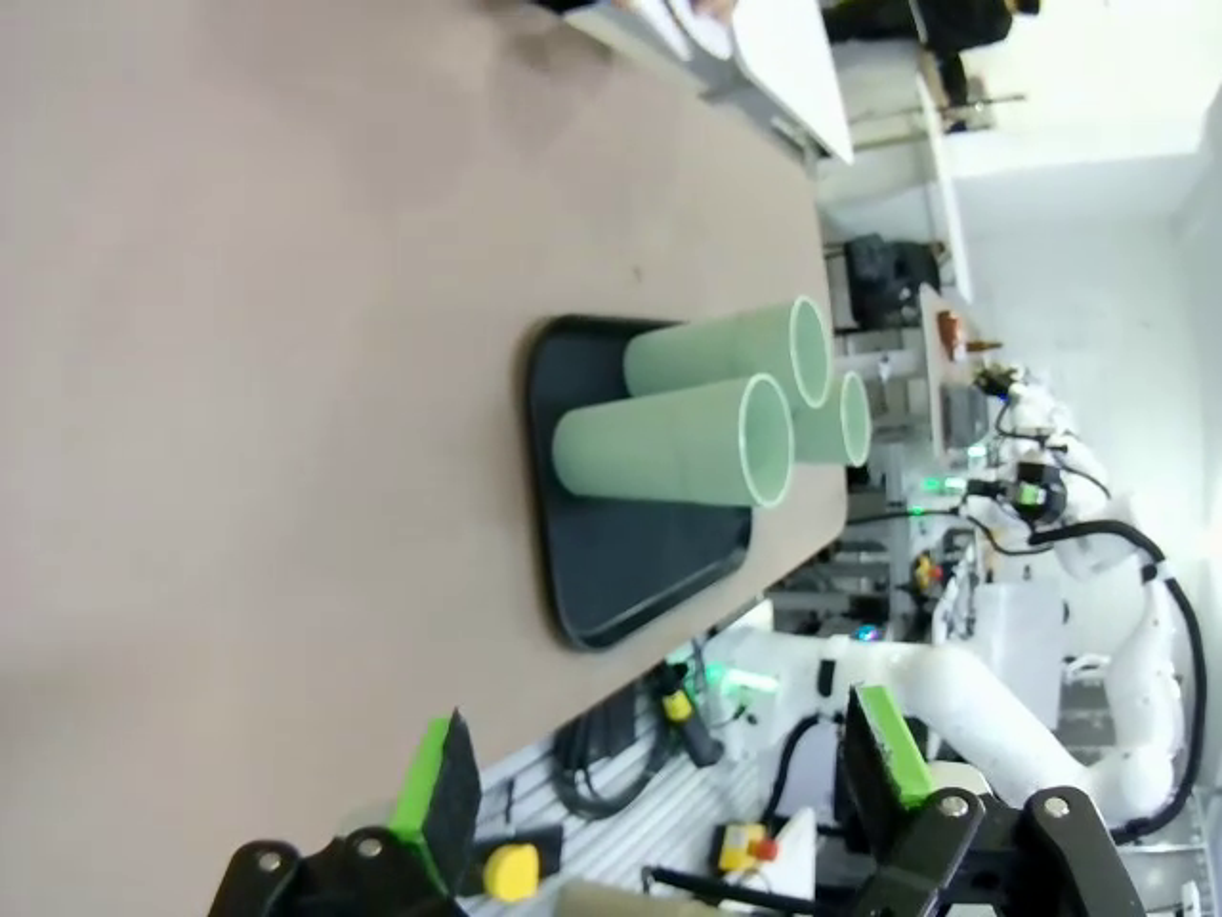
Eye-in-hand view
Q: Is the 5 cm finger gap wide enough to fit the pale mint-green plastic cup near [707, 444]? (Y/N)
A: N
Q: Toward the black tray near [621, 558], how far does the pale mint-green plastic cup near [707, 444] need to go in each camera direction: left/right, up/down, forward/back? Use centimeters.
A: left by 5.1 cm, down by 9.1 cm, forward by 15.3 cm
